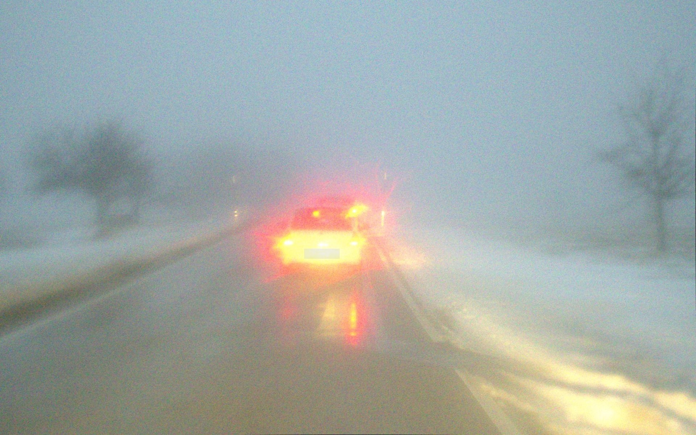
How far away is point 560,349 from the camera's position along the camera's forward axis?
1141 cm

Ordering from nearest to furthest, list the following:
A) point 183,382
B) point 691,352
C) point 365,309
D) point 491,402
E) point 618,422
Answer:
point 618,422 → point 491,402 → point 183,382 → point 691,352 → point 365,309

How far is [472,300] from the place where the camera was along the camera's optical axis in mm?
18033

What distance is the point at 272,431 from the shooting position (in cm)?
810

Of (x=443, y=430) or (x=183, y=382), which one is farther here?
(x=183, y=382)

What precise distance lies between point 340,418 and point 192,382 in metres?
1.74

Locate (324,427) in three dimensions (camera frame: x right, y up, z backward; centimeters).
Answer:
(-14, -141, -821)

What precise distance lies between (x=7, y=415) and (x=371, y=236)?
50.9 ft

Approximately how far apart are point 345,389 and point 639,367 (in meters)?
2.71

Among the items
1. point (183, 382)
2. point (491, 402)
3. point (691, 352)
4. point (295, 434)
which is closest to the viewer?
point (295, 434)

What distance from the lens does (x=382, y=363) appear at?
38.0 feet

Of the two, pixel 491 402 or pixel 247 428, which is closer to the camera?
pixel 247 428

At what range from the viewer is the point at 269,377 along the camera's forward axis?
34.8ft

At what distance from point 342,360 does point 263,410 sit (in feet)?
9.51

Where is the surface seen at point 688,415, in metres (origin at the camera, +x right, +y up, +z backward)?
(2.38, -1.40, -8.63)

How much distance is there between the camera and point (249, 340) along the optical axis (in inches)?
524

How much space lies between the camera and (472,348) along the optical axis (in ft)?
42.8

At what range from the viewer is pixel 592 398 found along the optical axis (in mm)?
8875

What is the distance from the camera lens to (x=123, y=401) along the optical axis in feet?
30.4

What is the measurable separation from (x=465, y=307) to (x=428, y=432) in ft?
30.3

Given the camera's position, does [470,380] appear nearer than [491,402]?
No

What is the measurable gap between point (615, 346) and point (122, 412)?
6080mm

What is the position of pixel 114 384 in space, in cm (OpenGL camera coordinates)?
(-185, -137, -997)
